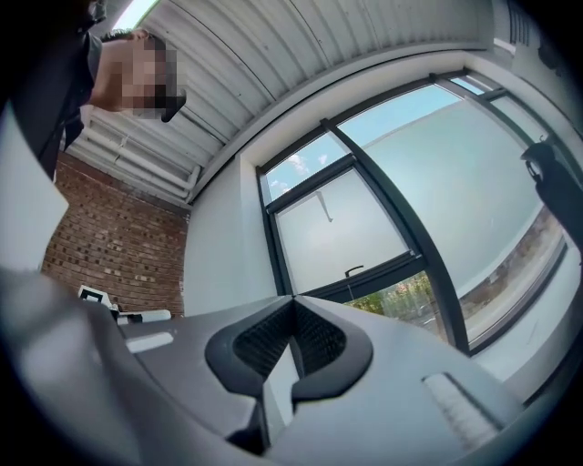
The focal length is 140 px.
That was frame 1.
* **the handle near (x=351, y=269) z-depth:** 0.774 metres
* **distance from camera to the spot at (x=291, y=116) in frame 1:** 1.126 metres
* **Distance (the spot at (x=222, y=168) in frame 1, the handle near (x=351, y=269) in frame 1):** 1.762 metres
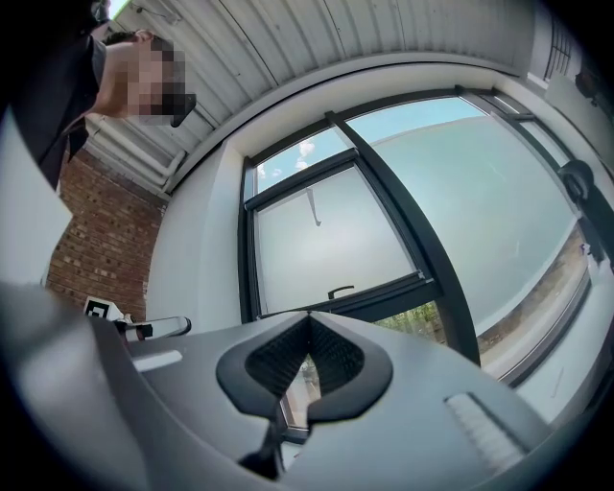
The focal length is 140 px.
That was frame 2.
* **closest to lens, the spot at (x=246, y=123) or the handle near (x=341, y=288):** the handle near (x=341, y=288)
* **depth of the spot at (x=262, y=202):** 0.924 metres
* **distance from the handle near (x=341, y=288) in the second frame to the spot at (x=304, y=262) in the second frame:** 0.229 metres
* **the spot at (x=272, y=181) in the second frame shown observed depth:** 1.121 metres
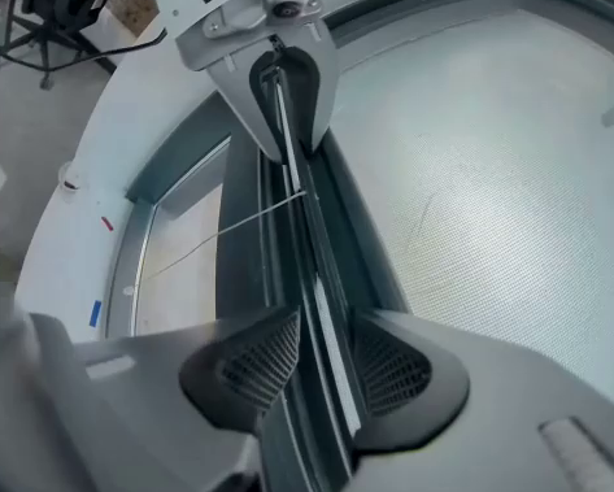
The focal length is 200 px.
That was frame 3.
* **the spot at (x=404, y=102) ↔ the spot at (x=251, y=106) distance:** 0.243 metres
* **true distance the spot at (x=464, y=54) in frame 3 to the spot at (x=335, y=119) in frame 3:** 0.285 metres
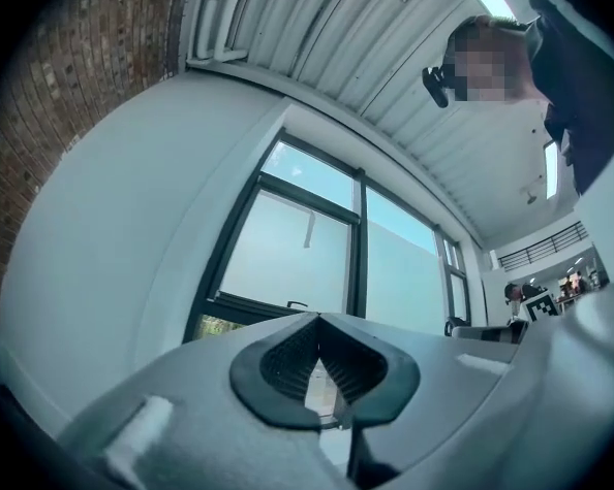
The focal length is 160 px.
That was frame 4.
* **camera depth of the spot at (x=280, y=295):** 0.858 metres
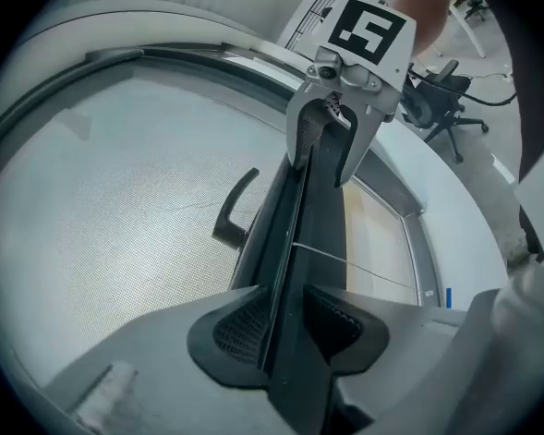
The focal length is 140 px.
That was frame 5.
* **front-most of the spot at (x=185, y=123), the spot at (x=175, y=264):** the spot at (x=175, y=264)
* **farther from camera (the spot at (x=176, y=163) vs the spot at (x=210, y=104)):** the spot at (x=210, y=104)
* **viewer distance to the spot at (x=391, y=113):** 0.090 metres
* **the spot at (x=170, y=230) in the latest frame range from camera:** 0.155 metres
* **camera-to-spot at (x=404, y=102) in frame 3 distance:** 0.223 metres
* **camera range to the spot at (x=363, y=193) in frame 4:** 1.333 metres
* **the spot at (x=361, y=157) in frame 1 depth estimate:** 0.849 metres
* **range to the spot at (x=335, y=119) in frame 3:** 0.281 metres
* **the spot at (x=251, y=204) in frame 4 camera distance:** 0.880 metres
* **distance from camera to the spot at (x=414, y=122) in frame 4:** 1.110 metres
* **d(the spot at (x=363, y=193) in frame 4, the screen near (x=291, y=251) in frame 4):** 0.873 metres
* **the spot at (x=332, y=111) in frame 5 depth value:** 0.135 metres
